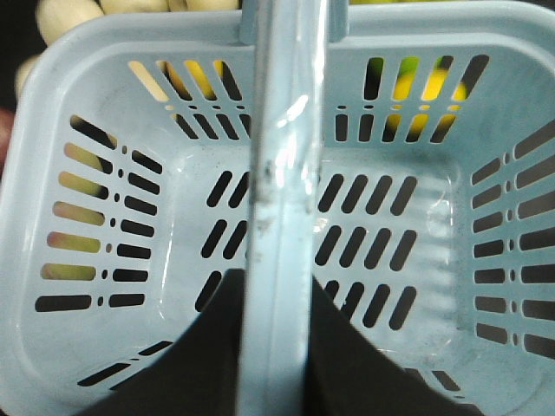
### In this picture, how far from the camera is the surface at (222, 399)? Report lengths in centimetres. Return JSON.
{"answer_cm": 7.0}

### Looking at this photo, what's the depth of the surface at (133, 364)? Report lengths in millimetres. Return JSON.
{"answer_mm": 274}

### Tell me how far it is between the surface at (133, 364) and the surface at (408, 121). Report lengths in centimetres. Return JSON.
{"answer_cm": 23.6}

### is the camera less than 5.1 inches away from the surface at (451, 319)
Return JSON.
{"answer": false}

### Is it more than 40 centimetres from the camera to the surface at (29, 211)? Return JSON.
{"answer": false}

